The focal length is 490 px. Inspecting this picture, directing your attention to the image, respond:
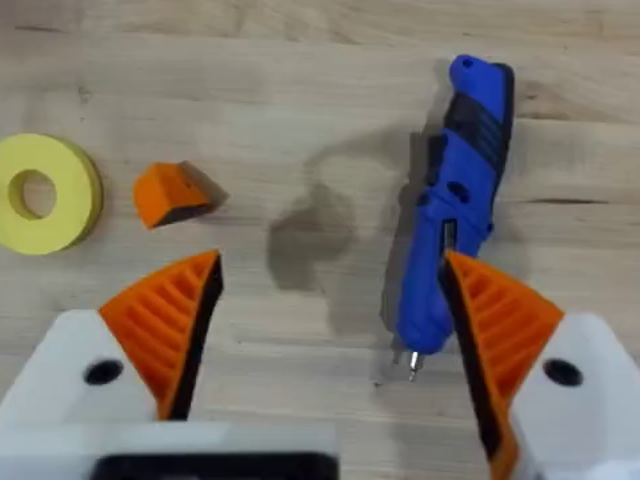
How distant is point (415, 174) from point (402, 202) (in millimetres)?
23

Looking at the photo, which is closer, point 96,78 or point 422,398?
point 96,78

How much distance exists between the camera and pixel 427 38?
13.69 inches

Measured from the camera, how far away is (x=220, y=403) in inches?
15.34

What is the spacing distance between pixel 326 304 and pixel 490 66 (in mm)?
204

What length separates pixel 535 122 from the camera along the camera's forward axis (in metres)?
0.354

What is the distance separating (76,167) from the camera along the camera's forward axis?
35.1cm

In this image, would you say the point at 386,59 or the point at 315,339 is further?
the point at 315,339

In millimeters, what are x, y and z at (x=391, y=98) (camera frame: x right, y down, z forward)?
(52, -104, 354)

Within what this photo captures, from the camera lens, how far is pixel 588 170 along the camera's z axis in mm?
358

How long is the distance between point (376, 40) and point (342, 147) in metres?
0.080

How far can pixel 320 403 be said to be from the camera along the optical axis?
38.7 centimetres

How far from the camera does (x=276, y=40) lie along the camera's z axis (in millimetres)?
351

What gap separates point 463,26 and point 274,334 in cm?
26.7

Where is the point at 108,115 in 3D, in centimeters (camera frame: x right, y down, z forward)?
(-15.7, -9.3, 36.1)

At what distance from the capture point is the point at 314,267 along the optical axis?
373mm

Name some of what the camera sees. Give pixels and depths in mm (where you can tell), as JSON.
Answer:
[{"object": "flat yellow ring disc", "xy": [38, 194]}, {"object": "blue screwdriver", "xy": [454, 200], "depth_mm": 322}]
